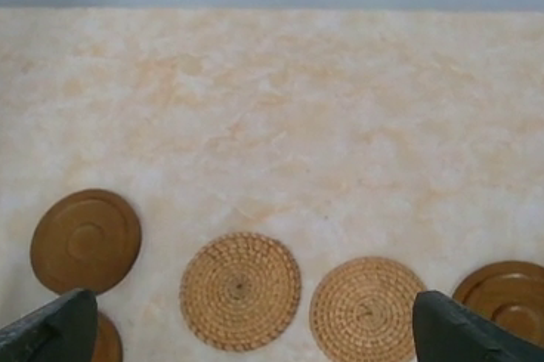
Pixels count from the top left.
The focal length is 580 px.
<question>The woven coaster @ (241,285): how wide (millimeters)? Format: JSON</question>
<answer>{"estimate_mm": 106}</answer>
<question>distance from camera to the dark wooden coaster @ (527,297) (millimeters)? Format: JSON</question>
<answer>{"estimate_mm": 454}</answer>
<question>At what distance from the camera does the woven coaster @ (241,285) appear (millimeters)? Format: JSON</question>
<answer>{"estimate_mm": 505}</answer>
